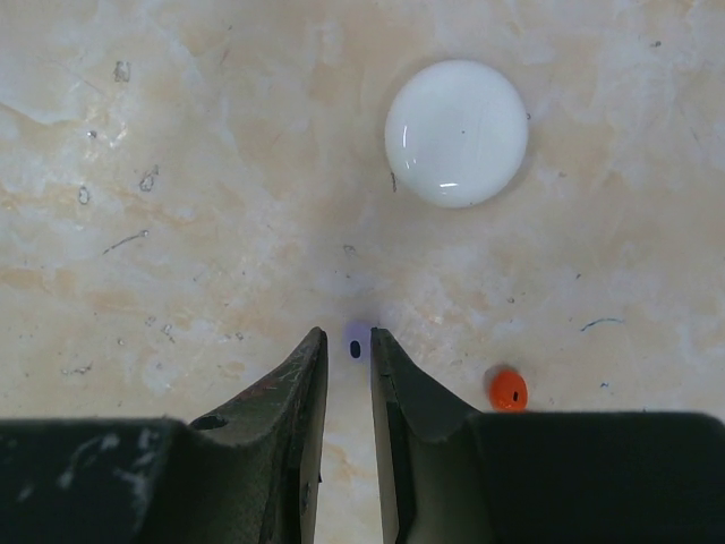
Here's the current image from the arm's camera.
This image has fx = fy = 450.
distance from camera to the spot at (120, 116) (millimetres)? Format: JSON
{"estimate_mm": 160}
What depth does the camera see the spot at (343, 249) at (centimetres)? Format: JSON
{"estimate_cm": 17.2}
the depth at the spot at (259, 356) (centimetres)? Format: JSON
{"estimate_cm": 17.7}
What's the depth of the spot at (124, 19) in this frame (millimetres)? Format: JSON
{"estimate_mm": 154}
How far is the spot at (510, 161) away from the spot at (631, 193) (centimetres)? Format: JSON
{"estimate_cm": 6.1}
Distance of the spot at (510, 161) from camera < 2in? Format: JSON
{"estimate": false}
